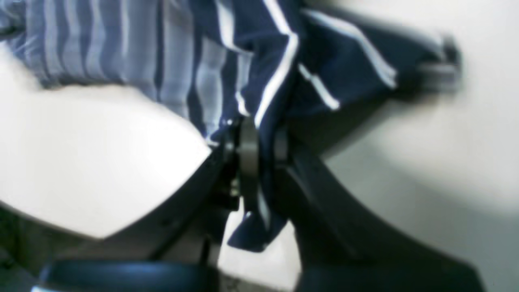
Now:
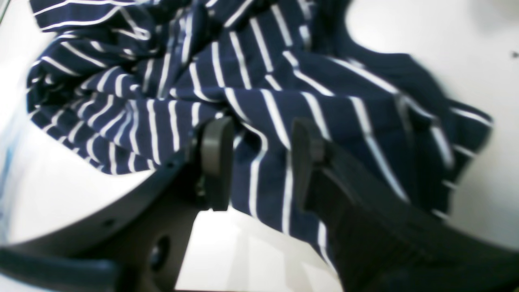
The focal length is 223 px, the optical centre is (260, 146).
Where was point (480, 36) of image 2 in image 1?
out of view
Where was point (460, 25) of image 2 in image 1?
out of view
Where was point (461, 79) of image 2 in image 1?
out of view
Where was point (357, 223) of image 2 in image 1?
on the gripper
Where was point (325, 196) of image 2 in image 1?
on the gripper
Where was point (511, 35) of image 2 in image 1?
out of view
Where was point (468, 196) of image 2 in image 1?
out of view
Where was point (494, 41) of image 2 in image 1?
out of view
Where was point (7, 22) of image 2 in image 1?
out of view
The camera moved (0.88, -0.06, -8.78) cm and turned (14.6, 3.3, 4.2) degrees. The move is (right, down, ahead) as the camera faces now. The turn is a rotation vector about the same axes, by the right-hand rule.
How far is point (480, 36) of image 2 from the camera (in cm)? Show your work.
In image 1: out of view, so can't triangulate
Depth by eye ≈ 18.7 cm
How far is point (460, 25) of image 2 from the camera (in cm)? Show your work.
In image 1: out of view, so can't triangulate
Depth by eye ≈ 19.3 cm
